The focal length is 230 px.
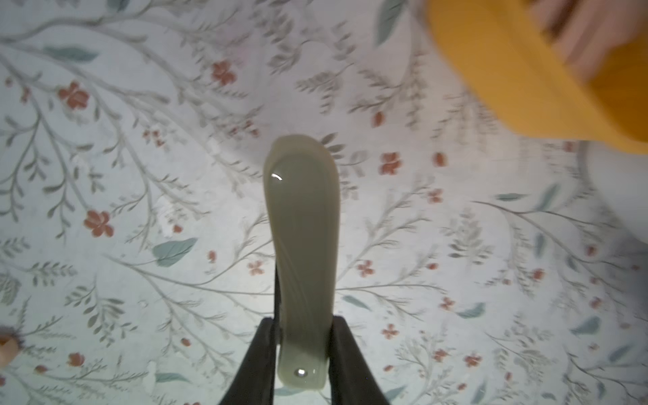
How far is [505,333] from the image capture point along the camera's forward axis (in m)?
0.20

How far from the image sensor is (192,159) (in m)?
0.15

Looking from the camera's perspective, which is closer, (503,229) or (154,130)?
(154,130)

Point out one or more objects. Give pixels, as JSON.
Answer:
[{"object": "olive grey-green knife", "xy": [301, 244]}]

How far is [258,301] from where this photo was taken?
17.4 centimetres

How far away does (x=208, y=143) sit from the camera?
149 millimetres

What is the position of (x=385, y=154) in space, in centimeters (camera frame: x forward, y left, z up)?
(16.0, -5.5, 3.1)

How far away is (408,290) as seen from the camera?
183 millimetres

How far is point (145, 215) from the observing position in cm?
15.5

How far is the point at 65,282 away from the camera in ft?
0.52

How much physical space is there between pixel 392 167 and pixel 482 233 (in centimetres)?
9.2

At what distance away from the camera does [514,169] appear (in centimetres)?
17.1

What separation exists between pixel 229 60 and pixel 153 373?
225 mm

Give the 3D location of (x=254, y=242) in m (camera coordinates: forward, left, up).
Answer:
(0.165, 0.039, -0.028)

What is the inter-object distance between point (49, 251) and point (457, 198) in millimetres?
292

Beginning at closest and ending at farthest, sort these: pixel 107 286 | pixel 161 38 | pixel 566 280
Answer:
1. pixel 161 38
2. pixel 107 286
3. pixel 566 280

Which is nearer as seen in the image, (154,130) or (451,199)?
(154,130)

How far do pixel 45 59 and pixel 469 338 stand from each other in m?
0.36
